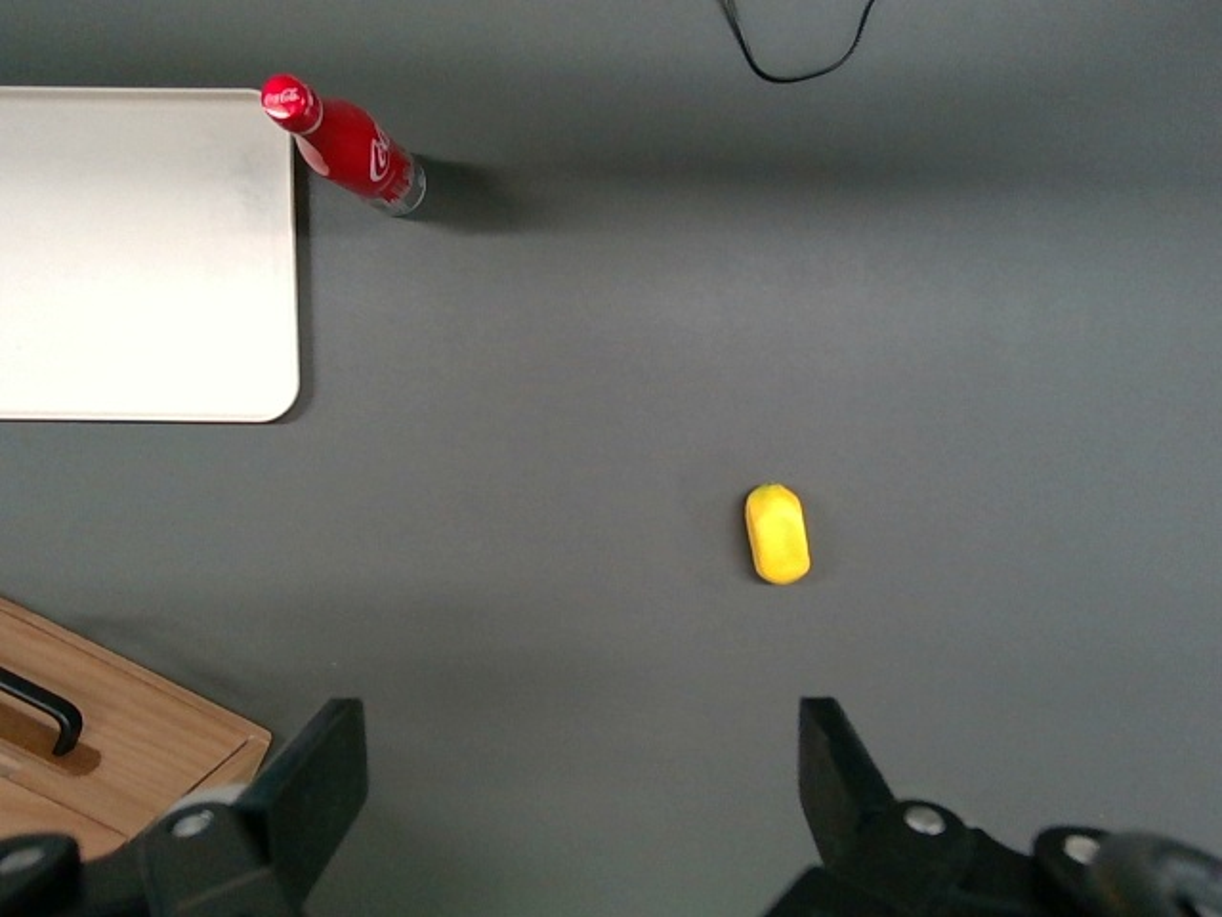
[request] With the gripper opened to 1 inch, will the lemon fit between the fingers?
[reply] no
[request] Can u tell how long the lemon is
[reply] Looks like 3.2 inches.
